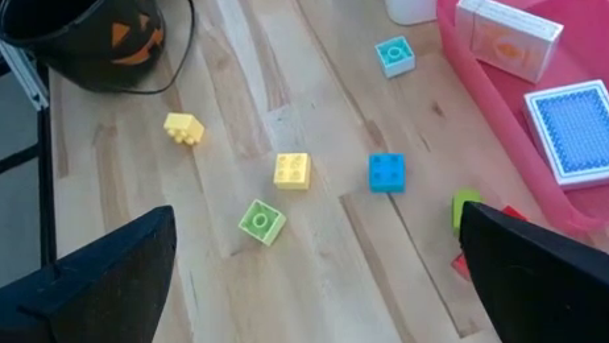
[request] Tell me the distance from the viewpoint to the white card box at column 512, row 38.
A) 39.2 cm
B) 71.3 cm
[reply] A
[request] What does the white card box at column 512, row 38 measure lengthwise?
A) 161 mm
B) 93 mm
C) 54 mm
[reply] B
